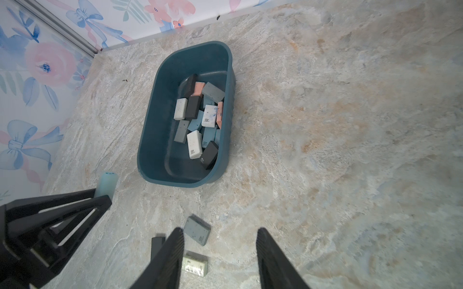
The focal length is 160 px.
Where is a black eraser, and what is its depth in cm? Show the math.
Location: (208, 158)
Edge pixels: (203, 166), (216, 144)
Apparent size = √((216 - 203)² + (166 - 144)²) = 26 px
Real size ≈ 4.5 cm
Depth = focal length · real size / apparent size = 160 · 4.5 / 26 = 27.7 cm
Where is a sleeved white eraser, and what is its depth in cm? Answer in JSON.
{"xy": [209, 115], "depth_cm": 30.6}
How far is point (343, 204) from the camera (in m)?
0.213
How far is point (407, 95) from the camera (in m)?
0.219
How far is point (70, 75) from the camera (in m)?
0.595
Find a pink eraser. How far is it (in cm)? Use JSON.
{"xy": [200, 84], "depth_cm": 34.7}
